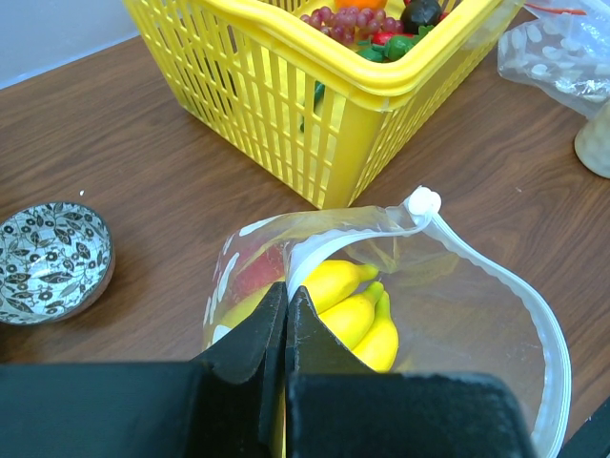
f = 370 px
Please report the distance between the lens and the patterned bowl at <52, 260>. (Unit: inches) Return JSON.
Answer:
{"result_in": 14.6}
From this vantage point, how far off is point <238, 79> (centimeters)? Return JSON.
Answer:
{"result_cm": 29.5}
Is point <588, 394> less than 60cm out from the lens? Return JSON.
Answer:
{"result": true}
